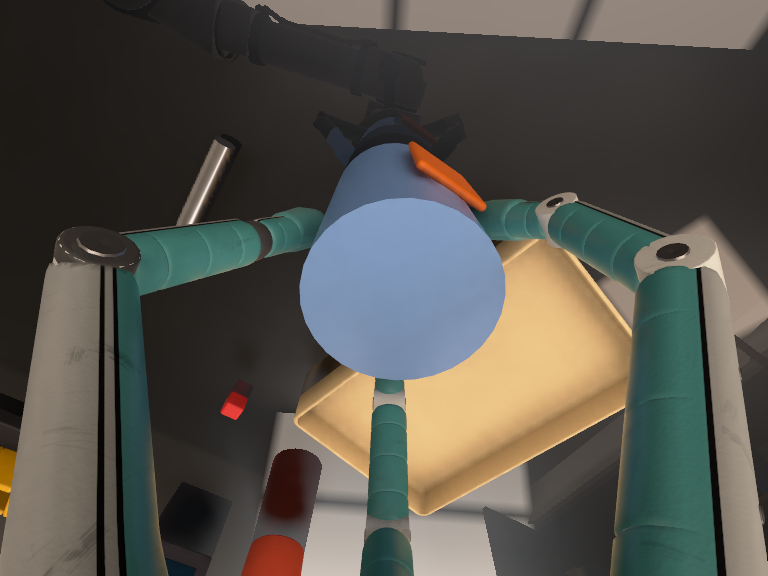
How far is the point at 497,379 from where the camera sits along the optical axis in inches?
12.00

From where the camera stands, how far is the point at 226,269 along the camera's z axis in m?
0.12

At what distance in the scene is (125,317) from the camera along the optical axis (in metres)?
0.07

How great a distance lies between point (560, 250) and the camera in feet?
0.83

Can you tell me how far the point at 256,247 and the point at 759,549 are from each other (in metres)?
0.12

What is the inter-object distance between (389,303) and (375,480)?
6.5 centimetres

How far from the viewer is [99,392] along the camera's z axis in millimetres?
58

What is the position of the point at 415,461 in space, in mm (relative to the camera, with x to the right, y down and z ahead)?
(27, 147, 346)

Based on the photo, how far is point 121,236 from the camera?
0.288 ft

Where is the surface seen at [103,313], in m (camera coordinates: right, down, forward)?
(-0.047, 0.004, 0.069)

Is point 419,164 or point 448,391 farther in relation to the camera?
point 448,391

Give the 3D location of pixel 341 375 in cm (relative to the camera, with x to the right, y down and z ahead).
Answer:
(-3.0, 6.1, 28.6)

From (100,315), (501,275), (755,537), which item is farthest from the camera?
(501,275)

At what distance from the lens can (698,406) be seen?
0.183 feet

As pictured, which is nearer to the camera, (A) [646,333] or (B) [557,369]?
(A) [646,333]

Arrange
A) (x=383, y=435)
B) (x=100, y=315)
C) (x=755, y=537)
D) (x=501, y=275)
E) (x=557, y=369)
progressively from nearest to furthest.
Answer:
(x=755, y=537), (x=100, y=315), (x=501, y=275), (x=383, y=435), (x=557, y=369)

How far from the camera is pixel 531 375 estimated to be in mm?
303

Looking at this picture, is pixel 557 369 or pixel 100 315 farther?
pixel 557 369

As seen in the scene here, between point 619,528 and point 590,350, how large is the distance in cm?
26.8

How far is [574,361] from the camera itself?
0.30 metres

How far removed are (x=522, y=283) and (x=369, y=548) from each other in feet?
0.63

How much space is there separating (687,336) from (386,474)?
4.25 inches

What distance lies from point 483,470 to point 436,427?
2.09 inches
